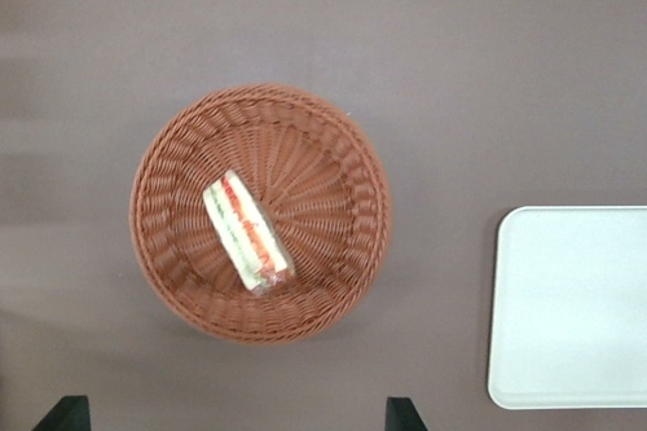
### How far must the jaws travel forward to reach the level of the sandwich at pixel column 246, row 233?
About 0.367m.

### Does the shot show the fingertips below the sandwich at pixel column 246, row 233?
Yes.

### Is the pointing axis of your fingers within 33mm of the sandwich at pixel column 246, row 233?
Yes.

